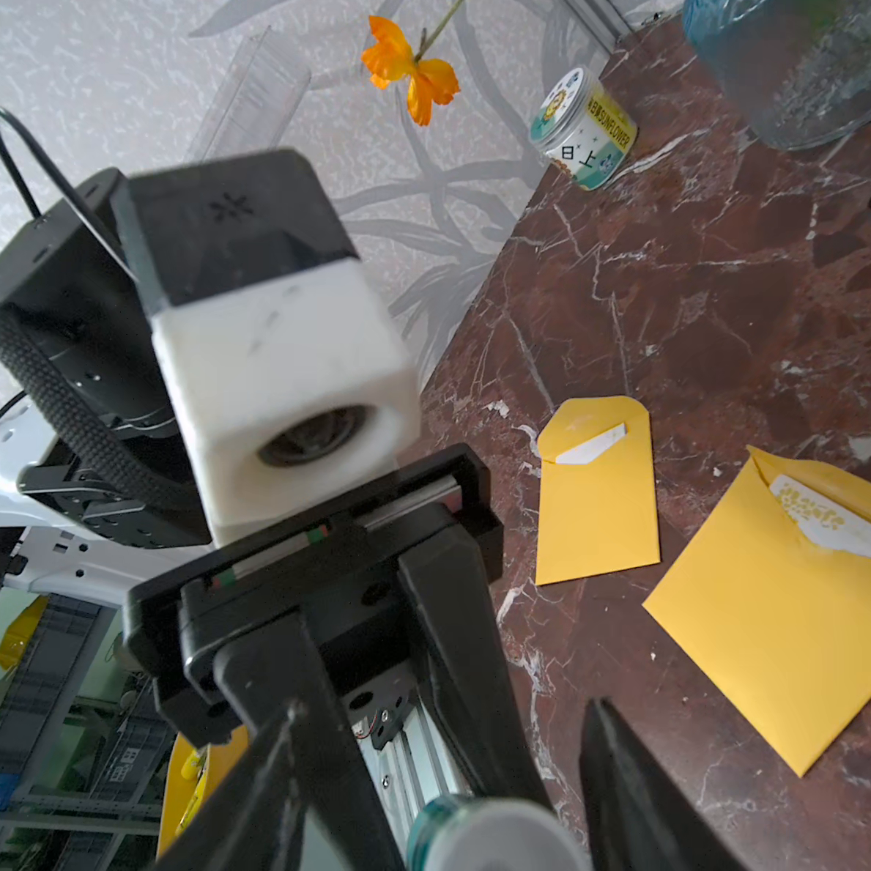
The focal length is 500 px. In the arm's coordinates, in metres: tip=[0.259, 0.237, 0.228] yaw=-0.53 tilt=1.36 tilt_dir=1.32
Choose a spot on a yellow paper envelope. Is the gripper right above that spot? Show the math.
Yellow paper envelope: at (797, 622)
Going straight down, the gripper lands at: (503, 731)
Error right in the picture ≈ 0.002 m
Error up in the picture ≈ 0.079 m
Picture right, in the arm's axes = (cos(yaw), sin(yaw)) = (cos(-0.53), sin(-0.53)) = (0.863, -0.506)
Picture up, in the arm's axes = (-sin(yaw), cos(yaw)) = (0.506, 0.863)
Move = error right * picture right + error up * picture up = 0.002 * (0.863, -0.506) + 0.079 * (0.506, 0.863) = (0.042, 0.067) m
Goal = tip + move = (0.259, 0.237) + (0.042, 0.067) = (0.301, 0.304) m
Length of the move = sqrt(0.042^2 + 0.067^2) = 0.079 m
Lined up (within 0.02 m)? 0.079 >= 0.02, so no
